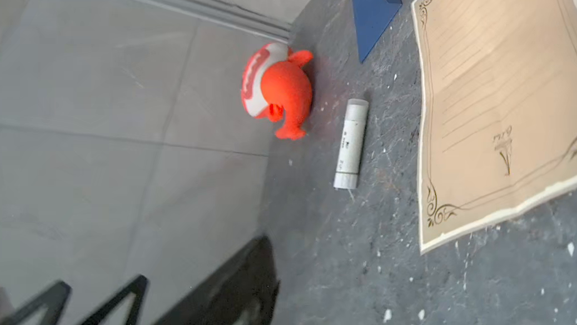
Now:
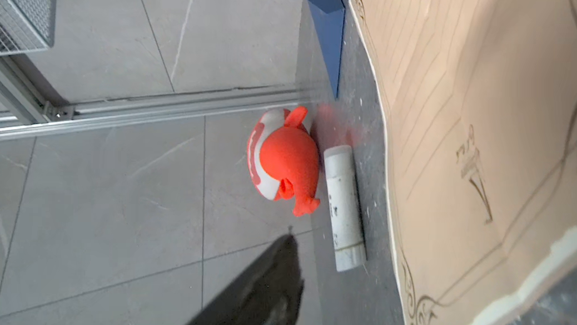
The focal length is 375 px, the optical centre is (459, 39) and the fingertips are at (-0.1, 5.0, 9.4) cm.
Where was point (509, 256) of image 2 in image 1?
[516, 191]
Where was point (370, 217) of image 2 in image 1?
[374, 158]
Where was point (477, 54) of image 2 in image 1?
[527, 94]
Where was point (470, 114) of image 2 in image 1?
[511, 120]
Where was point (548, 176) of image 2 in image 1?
[554, 160]
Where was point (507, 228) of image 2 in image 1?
[519, 179]
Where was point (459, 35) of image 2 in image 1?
[517, 79]
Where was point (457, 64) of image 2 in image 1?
[509, 92]
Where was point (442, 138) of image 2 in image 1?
[485, 126]
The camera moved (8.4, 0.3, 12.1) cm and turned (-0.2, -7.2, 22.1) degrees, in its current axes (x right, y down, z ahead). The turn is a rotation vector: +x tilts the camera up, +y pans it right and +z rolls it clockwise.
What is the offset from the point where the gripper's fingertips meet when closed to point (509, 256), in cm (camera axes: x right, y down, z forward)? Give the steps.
Same point in image 1: (516, 191)
Lens distortion: small
Corrected for the turn = (516, 191) rotated by (0.2, 7.2, -22.1) degrees = (620, 152)
Parallax in x = 620 - 509 = 111 px
Pixels from centre = 620 - 459 = 161 px
Depth = (focal length × move right - pixels from centre × move ahead) / parallax = (375 × 8.4 - 161 × 12.1) / 111 = (3150 - 1948.1) / 111 = 1201.9 / 111 = 10.8 cm
Right of the camera ≈ 1.5 cm
Down from the camera ≈ 5.9 cm
From the fingertips = (right, down, depth) - fingertips = (1.5, 5.9, 10.8) - (-0.1, 5.0, 9.4) = (1.6, 0.9, 1.4) cm
Between the fingers? maybe
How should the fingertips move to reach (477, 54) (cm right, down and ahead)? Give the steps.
Same point in image 1: (527, 94)
Lens distortion: small
Corrected for the turn = (527, 94) rotated by (0.2, 7.2, -22.1) degrees = (592, 55)
Parallax in x = 592 - 477 = 115 px
Pixels from centre = 592 - 459 = 133 px
Depth = (focal length × move right - pixels from centre × move ahead) / parallax = (375 × 8.4 - 133 × 12.1) / 115 = (3150 - 1609.3) / 115 = 1540.7 / 115 = 13.4 cm
Right of the camera = (x - centre x) × depth / focal length = (477 - 459) × 13.4 / 375 = 0.6 cm
Down from the camera = (y - centre y) × depth / focal length = (54 - 39) × 13.4 / 375 = 0.5 cm
From the fingertips = (right, down, depth) - fingertips = (0.6, 0.5, 13.4) - (-0.1, 5.0, 9.4) = (0.7, -4.5, 4.0) cm
Between the fingers? no
